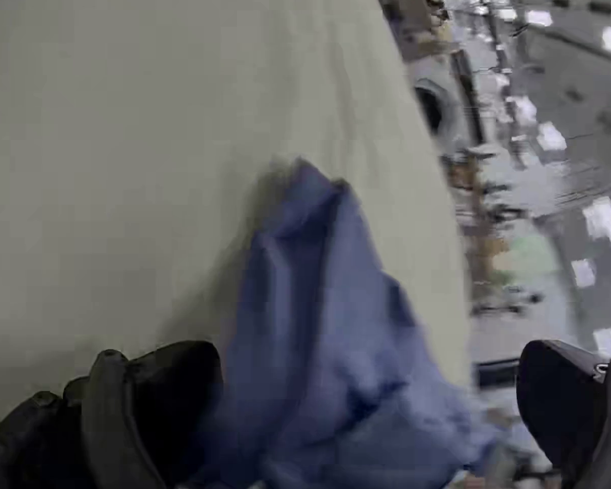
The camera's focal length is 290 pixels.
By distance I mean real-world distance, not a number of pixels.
| pixel column 504, row 368 → pixel column 511, row 223 length | 8.8 feet |
| pixel column 429, row 18 depth (from camera) | 3.3 feet |
| pixel column 518, row 186 vs pixel column 498, row 212 nearer | pixel column 498, row 212 |
| true distance pixel column 601, row 68 to pixel column 498, row 212 | 17.9 feet |
| pixel column 462, row 145 / pixel column 429, row 18 distance | 2.4 feet |
| viewer distance to pixel column 462, row 145 | 4.5 feet |
| pixel column 601, row 68 z distance from camera | 11.1 feet |
| camera-to-pixel column 504, row 368 distance | 13.3 feet |
